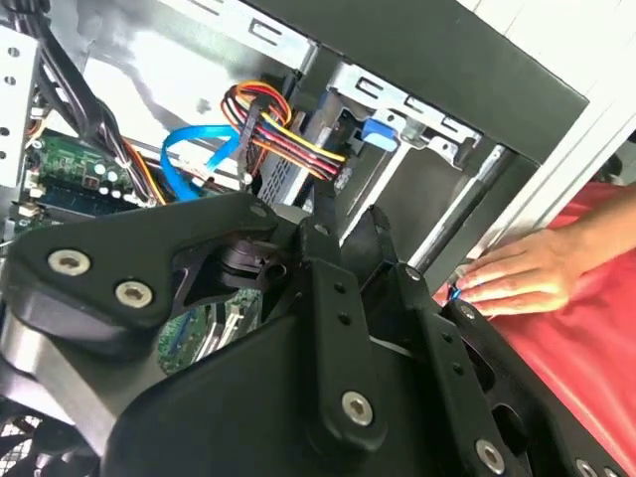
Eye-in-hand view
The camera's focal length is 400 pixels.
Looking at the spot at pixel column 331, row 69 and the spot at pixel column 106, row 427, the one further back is the spot at pixel column 331, row 69.
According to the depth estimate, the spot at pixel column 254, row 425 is 6.1 centimetres from the camera.
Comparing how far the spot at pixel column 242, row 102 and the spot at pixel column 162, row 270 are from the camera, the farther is the spot at pixel column 242, row 102.
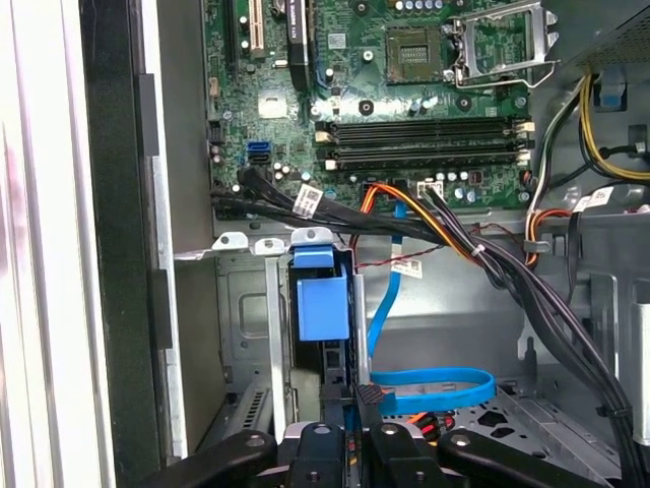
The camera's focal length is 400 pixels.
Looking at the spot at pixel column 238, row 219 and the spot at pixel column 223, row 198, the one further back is the spot at pixel column 238, row 219.
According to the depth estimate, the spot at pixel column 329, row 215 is 24.3 centimetres from the camera.
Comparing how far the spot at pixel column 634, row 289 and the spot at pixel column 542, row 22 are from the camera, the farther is the spot at pixel column 542, row 22.
